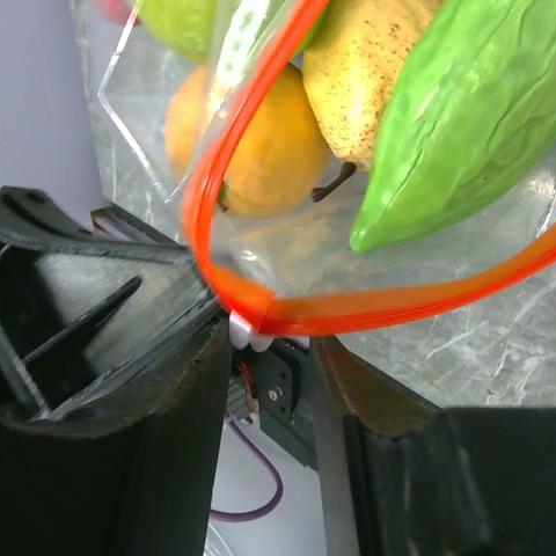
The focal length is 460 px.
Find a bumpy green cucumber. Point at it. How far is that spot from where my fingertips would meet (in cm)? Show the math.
Where the fingertips would meet: pixel (268, 332), depth ≈ 14.9 cm
Bumpy green cucumber: pixel (500, 74), depth ≈ 10.3 cm
Forward = object depth - fingertip depth = 10.3 - 14.9 = -4.6 cm
Right of the fingertips ≈ 5.5 cm
Down from the fingertips ≈ -6.4 cm
Distance = √(forward² + right² + down²) = √((-4.6)² + 5.5² + (-6.4)²) = 9.6 cm
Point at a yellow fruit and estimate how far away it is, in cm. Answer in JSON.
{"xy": [282, 155], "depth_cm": 19.1}
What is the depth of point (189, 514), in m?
0.092
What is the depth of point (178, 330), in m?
0.149
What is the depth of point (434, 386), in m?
0.286
